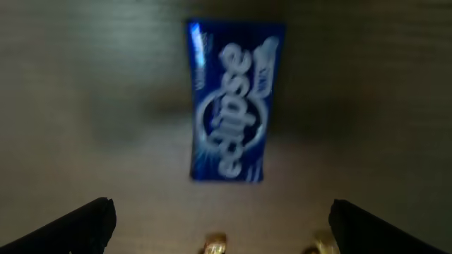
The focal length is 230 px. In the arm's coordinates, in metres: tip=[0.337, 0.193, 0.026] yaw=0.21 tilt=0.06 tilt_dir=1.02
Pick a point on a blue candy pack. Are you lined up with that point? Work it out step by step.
Blue candy pack: pixel (232, 102)
Spot straight below the gripper: (224, 176)
Gap right in the image ≈ 0.002 m
Gap up in the image ≈ 0.038 m
Image right, in the arm's axes = (cos(yaw), sin(yaw)) = (cos(0.21), sin(0.21)) = (0.978, 0.208)
Image up, in the arm's axes = (-sin(yaw), cos(yaw)) = (-0.208, 0.978)
Move = gap right × image right + gap up × image up = 0.002 × (0.978, 0.208) + 0.038 × (-0.208, 0.978) = (-0.006, 0.038) m
Goal = tip + move = (0.337, 0.193) + (-0.006, 0.038) = (0.331, 0.231) m
Length of the move = √((-0.006)² + 0.038²) = 0.038 m
Lined up (within 0.02 m)? 0.038 ≥ 0.02, so no
